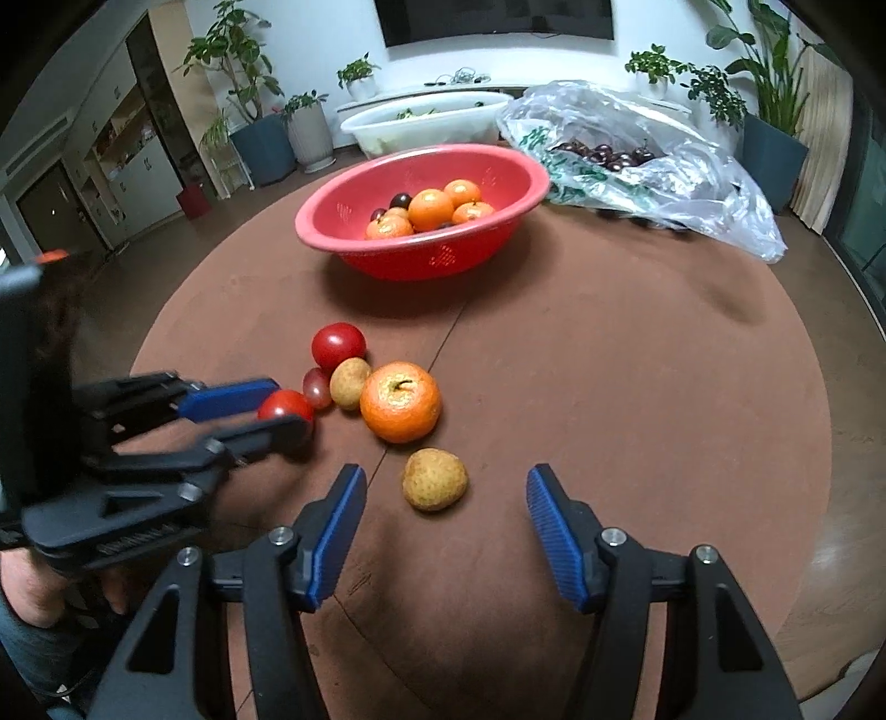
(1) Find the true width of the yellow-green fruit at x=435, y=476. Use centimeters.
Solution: 2.7 centimeters
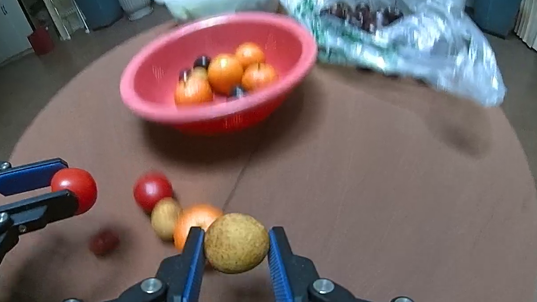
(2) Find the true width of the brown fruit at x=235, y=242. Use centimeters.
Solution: 2.7 centimeters
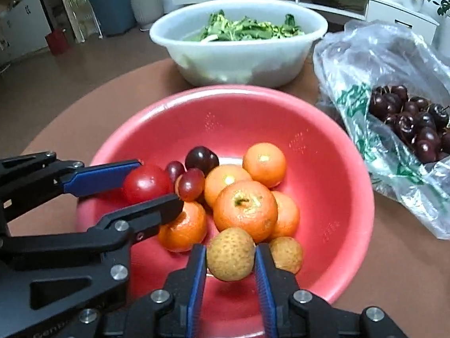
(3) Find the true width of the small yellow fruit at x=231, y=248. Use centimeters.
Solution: 2.3 centimeters
